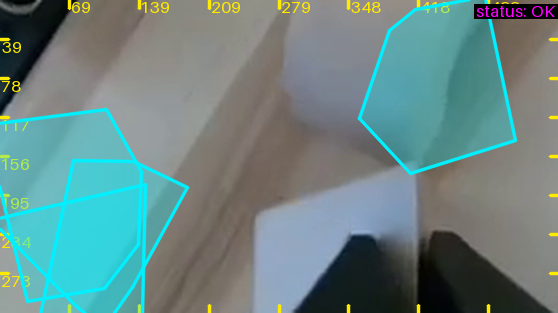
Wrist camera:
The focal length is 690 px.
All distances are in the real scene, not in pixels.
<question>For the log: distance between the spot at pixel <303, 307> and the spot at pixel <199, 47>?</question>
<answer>102 mm</answer>
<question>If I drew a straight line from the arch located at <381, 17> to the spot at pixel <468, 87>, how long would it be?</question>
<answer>30 mm</answer>
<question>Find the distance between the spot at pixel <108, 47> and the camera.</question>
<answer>180 mm</answer>
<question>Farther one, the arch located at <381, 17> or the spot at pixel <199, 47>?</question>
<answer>the spot at pixel <199, 47></answer>
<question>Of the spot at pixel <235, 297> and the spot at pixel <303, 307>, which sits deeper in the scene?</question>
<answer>the spot at pixel <235, 297></answer>
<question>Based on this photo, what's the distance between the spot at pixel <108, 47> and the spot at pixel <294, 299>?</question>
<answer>96 mm</answer>
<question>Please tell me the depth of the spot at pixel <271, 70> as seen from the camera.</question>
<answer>160 mm</answer>
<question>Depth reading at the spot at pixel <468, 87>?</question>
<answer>141 mm</answer>
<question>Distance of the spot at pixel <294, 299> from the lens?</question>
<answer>114 mm</answer>
